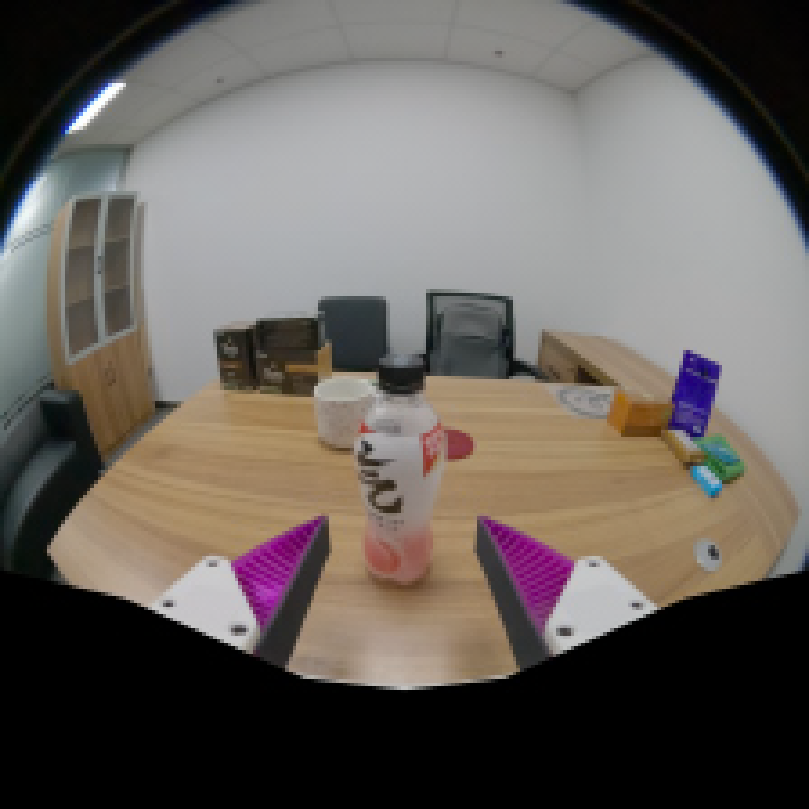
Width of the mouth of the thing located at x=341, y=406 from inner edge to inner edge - 8.4 centimetres
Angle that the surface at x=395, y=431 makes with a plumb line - 33°
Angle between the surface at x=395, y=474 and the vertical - 4°
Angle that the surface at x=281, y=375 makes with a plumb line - 0°
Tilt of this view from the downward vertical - 64°
